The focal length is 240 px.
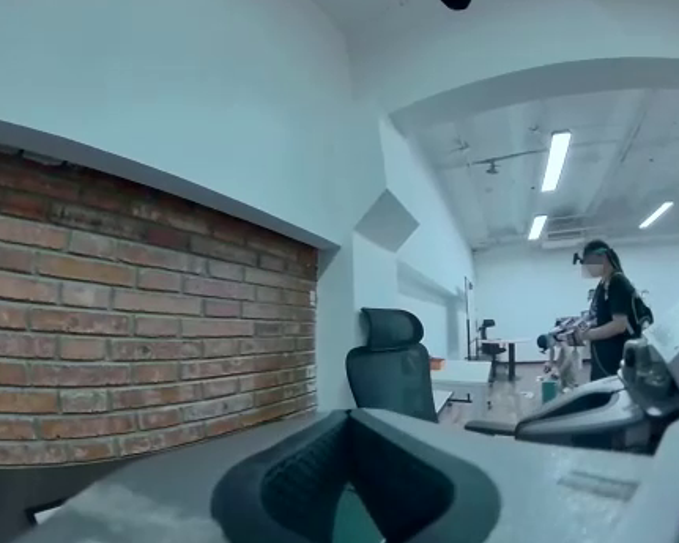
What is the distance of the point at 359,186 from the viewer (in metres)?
0.939

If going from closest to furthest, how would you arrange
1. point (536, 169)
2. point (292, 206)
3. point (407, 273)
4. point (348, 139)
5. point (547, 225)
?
point (292, 206) → point (348, 139) → point (407, 273) → point (536, 169) → point (547, 225)

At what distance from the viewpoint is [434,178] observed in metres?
2.728

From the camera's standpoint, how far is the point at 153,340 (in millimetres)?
474

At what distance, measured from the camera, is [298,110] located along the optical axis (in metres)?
0.823

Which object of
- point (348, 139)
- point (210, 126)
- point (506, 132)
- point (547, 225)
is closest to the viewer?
point (210, 126)

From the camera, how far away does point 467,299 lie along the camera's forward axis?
2945mm

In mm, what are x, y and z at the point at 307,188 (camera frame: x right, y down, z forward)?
(-111, -297, 815)

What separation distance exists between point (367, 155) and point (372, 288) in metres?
0.565

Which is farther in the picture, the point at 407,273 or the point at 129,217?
the point at 407,273

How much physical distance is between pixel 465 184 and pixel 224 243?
3.620 meters

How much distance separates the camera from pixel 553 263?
402.6 centimetres

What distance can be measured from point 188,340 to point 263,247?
0.390 meters

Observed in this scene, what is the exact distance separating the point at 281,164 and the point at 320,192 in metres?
0.196

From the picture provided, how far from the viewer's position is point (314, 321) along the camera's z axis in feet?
3.108

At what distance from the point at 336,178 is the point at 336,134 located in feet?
0.815

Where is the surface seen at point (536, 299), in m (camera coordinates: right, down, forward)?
(4.096, 0.536, 4.094)

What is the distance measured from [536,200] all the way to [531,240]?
1175 mm

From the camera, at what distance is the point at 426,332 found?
221.4 centimetres

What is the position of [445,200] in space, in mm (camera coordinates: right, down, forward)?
(1447, -988, 3067)

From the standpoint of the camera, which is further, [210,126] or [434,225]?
[434,225]

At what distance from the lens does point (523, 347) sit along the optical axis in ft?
13.302

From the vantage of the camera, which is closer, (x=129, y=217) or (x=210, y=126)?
(x=129, y=217)
